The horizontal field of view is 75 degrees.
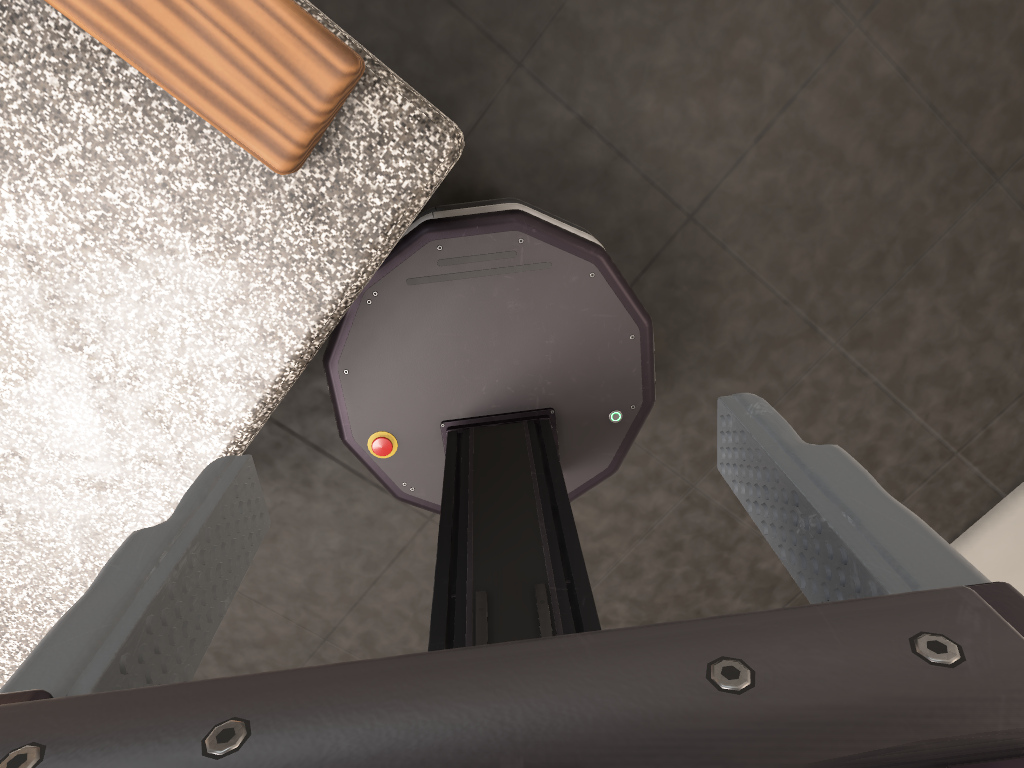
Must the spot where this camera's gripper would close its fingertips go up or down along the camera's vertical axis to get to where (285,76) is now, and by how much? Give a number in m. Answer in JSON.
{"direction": "up", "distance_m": 0.205}

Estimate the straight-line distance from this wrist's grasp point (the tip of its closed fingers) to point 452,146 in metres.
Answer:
0.345

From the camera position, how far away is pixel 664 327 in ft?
4.229

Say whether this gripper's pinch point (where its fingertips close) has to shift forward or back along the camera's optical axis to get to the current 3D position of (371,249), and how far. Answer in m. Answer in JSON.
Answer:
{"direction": "forward", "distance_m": 0.313}

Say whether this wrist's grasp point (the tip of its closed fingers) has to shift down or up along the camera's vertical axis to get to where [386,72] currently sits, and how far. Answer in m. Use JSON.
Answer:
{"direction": "up", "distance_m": 0.224}

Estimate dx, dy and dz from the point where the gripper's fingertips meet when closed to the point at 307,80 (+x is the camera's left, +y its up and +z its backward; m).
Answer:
(0.119, 0.203, -0.243)

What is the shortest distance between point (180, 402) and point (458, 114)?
0.795 metres

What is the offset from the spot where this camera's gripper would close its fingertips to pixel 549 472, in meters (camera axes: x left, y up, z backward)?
(-0.056, -0.100, -0.732)

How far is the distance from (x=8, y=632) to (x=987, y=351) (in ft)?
5.293

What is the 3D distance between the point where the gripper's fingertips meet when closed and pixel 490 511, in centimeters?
66.3

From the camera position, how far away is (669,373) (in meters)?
1.325

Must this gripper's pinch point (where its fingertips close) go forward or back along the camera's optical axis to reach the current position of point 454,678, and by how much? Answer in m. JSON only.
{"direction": "back", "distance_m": 0.093}

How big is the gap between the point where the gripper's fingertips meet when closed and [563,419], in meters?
0.904

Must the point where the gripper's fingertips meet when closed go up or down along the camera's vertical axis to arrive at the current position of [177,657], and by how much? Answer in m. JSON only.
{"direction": "down", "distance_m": 0.028}

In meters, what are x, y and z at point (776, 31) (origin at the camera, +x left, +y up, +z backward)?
(-0.439, 0.585, -1.109)

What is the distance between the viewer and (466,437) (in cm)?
101.1

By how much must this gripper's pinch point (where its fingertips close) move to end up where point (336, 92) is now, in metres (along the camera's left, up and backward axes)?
(0.103, 0.198, -0.249)

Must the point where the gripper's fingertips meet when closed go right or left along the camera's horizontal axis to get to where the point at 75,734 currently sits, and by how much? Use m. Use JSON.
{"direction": "left", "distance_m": 0.040}

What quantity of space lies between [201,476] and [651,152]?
3.768 ft

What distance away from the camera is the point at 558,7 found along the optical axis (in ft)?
3.540
